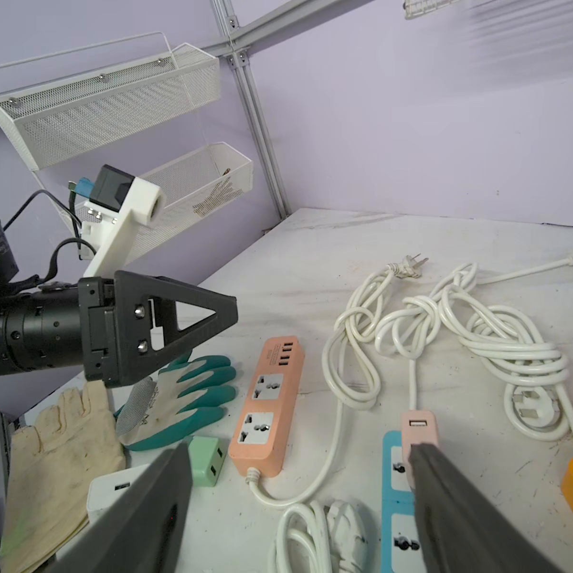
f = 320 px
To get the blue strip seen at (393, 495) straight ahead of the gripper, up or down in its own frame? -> Down
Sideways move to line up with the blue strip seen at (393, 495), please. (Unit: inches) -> 3.0 inches to the right
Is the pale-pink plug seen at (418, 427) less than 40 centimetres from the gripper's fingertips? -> Yep
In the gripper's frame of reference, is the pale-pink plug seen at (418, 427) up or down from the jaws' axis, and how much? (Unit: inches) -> 5.5 inches down
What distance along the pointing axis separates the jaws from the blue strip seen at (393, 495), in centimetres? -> 9.4 centimetres
